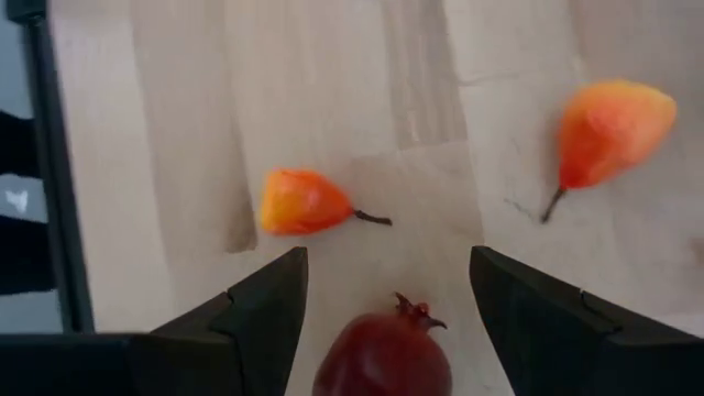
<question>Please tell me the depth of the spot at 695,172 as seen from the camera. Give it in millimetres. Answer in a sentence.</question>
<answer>The picture puts the spot at 695,172 at a depth of 122 millimeters.</answer>
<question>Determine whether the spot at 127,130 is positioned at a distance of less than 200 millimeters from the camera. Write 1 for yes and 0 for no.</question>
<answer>1</answer>
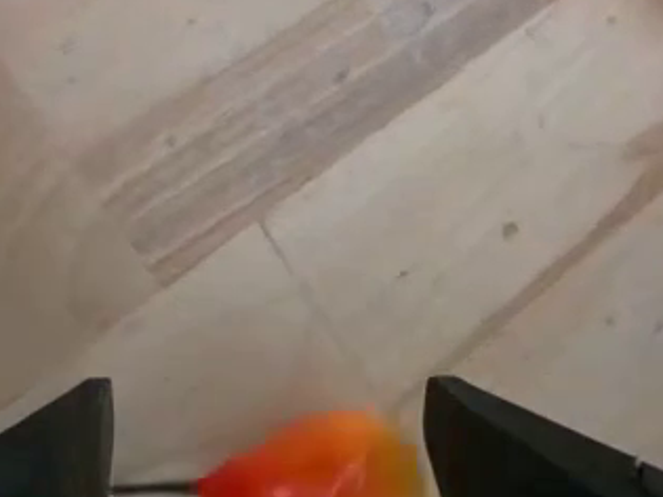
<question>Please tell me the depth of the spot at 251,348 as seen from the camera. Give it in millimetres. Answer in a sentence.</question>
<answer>The picture puts the spot at 251,348 at a depth of 119 millimeters.</answer>
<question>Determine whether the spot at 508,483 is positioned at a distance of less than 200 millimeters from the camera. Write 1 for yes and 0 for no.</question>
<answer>1</answer>
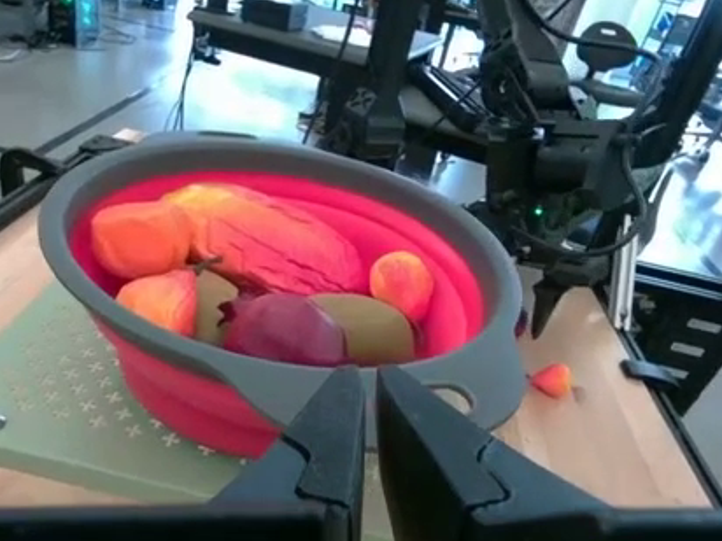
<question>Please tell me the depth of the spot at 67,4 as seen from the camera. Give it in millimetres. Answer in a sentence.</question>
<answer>The picture puts the spot at 67,4 at a depth of 4439 millimeters.</answer>
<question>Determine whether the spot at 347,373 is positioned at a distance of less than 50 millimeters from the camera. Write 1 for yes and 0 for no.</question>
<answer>0</answer>
